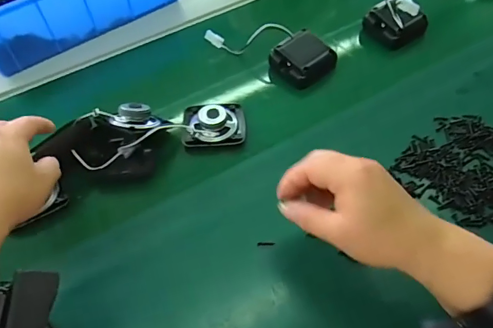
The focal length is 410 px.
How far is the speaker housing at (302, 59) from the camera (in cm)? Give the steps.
Edge pixels: (321, 40), (281, 80)
True size ~ 7.3 cm
Size in pixels = sqrt((321 - 281)**2 + (80 - 40)**2) = 57 px
Depth = focal length * true size / size in pixels = 410 * 7.3 / 57 = 52.5 cm
